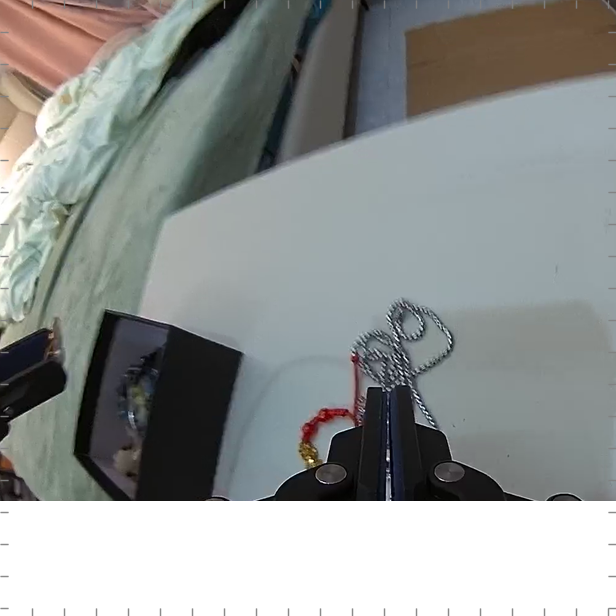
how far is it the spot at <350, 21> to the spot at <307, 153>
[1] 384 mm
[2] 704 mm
[2]
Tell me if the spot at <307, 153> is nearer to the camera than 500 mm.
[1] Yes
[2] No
[2]
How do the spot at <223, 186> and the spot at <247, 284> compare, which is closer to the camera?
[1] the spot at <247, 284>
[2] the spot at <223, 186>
[1]
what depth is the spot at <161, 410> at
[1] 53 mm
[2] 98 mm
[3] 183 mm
[3]
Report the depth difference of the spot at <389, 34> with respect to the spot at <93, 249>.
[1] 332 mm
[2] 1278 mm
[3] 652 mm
[3]
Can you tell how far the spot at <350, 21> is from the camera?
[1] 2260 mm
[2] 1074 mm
[2]
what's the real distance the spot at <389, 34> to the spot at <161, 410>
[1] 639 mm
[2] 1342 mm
[2]
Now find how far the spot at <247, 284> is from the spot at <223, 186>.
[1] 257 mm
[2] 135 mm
[1]
